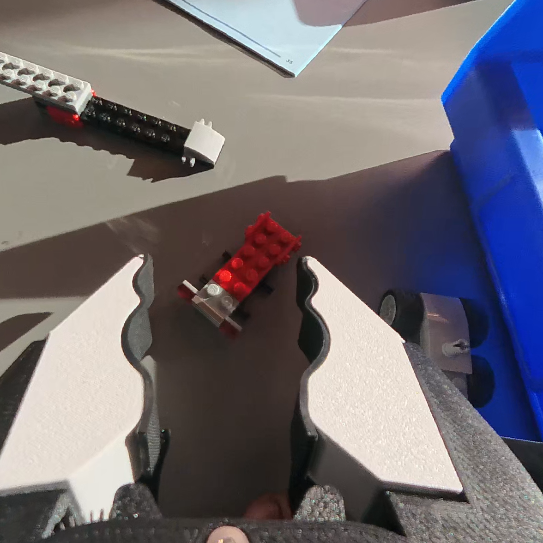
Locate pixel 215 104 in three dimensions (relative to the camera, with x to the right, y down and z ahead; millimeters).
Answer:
(-33, -90, 208)

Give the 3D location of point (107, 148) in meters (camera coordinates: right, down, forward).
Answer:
(-0.085, -0.061, 0.186)

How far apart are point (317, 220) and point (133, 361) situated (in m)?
0.120

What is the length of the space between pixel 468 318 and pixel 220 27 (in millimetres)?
210

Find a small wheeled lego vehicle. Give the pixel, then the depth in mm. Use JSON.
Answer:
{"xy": [428, 327], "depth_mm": 154}

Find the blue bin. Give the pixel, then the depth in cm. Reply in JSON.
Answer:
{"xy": [534, 187], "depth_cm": 15.0}

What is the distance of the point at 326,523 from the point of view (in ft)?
0.172

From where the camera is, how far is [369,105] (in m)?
0.226

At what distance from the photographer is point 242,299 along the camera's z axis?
166 mm

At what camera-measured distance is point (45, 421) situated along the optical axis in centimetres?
6.5

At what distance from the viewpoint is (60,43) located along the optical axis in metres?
0.207

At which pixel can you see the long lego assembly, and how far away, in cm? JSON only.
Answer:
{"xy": [83, 101], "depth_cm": 18.0}

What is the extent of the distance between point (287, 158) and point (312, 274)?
97 millimetres

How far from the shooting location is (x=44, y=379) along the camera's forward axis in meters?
0.073

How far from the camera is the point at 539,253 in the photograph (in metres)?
0.146

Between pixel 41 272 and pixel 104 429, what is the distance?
0.118 metres

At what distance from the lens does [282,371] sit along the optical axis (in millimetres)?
157
